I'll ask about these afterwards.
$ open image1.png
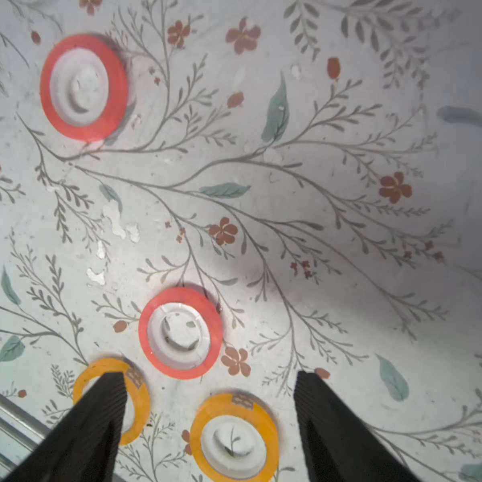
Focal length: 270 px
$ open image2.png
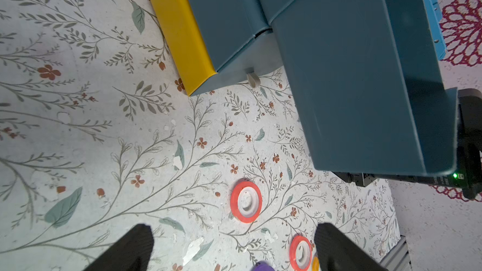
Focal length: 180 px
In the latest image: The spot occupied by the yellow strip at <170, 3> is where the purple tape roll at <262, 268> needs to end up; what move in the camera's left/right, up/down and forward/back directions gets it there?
110mm to the left, 321mm up and 68mm back
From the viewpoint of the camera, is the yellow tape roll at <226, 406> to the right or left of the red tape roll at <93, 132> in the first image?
right
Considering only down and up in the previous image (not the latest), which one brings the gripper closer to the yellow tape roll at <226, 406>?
down
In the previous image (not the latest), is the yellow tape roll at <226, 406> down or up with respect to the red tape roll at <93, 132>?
down
